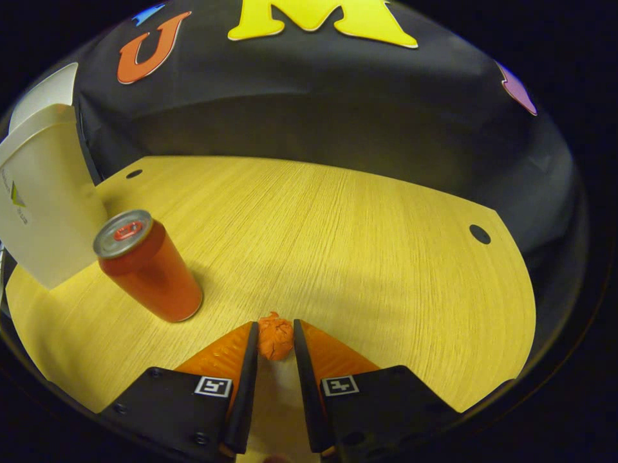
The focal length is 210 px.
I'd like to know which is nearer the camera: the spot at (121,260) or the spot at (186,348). Closer: the spot at (121,260)
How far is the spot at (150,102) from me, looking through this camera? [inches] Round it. Around 12 inches.
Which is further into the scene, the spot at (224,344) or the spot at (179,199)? The spot at (179,199) is further.
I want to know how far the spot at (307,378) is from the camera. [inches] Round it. It's roughly 3 inches from the lens.
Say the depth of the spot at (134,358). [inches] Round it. That's 4 inches.
